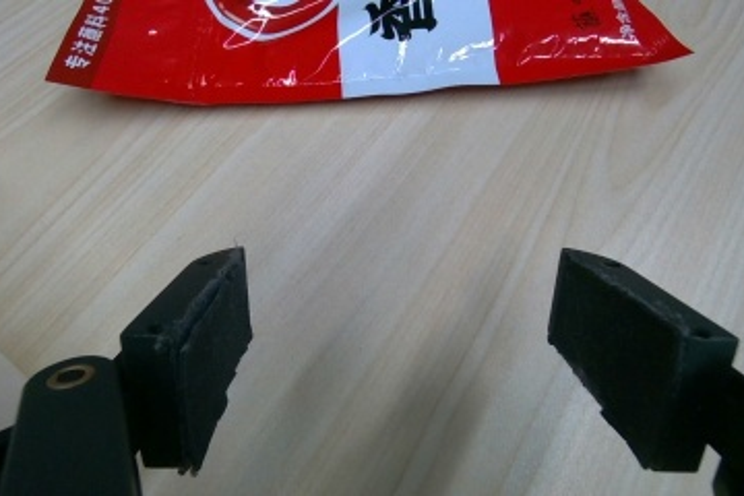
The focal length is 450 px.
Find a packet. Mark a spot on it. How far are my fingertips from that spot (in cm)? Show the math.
Where the fingertips would meet: at (400, 278), depth ≈ 11.4 cm
Packet: at (199, 52), depth ≈ 17.3 cm
Ahead = object depth - fingertip depth = 17.3 - 11.4 = 5.9 cm
Right of the fingertips ≈ -7.3 cm
Down from the fingertips ≈ -8.3 cm
Distance = sqrt(ahead^2 + right^2 + down^2) = sqrt(5.9^2 + (-7.3)^2 + (-8.3)^2) = 12.5 cm
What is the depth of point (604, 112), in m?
0.169
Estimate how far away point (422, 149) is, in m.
0.163
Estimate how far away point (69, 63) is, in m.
0.159
